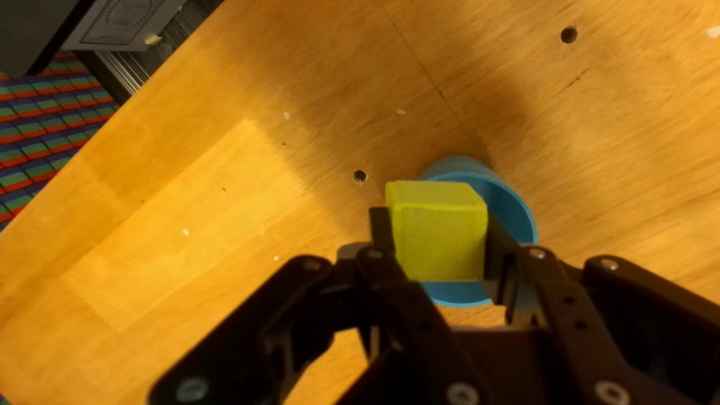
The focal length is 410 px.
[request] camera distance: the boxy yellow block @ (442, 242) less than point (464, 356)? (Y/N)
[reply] N.
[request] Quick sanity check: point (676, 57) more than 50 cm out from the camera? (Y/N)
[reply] N.
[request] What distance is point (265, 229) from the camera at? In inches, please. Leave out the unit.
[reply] 13.1
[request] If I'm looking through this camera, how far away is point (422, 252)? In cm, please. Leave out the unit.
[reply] 15.1
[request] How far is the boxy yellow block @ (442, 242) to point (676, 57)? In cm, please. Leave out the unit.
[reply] 20.2
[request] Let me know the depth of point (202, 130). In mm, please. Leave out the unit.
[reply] 314
